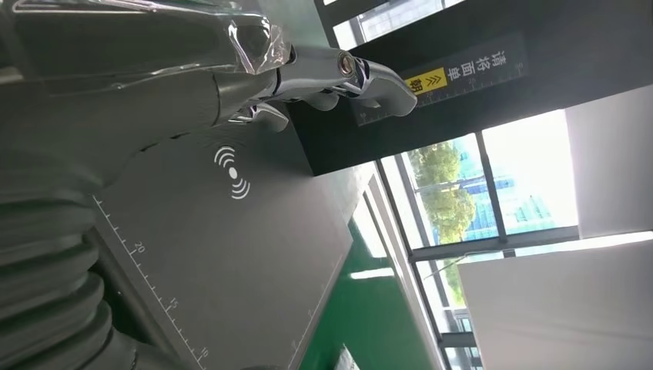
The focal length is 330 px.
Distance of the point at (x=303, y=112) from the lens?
17.1 in
